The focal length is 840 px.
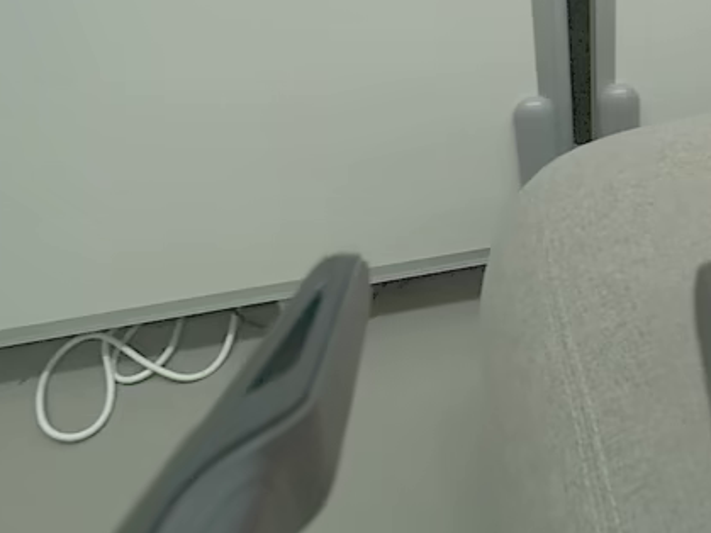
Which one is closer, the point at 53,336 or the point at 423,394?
the point at 423,394

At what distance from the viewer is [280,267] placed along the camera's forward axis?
0.86 meters

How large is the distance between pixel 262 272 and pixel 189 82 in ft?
0.68

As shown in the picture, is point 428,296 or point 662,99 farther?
point 428,296

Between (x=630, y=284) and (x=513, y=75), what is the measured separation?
1.412 ft

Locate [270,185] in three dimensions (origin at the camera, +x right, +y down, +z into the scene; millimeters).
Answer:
(-76, -76, 803)

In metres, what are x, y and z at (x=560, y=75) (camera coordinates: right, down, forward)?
(0.186, -0.177, 0.738)

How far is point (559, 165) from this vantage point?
471mm

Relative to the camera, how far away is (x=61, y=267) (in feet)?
2.81

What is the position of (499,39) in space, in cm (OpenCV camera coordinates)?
(12.5, -20.1, 71.7)

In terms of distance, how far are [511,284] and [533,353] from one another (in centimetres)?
6.4

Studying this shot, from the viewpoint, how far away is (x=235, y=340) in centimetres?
93.8

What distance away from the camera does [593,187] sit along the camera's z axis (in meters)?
0.42

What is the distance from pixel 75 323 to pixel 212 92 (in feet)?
0.97

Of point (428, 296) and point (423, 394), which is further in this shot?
point (428, 296)

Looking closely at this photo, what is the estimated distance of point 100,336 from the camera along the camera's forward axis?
968 mm

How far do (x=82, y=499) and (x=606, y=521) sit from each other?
0.63 metres

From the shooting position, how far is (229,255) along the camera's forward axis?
851mm

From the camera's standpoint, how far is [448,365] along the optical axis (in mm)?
839

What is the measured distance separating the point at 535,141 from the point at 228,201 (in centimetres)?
29.3

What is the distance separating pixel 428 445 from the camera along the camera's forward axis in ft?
2.51
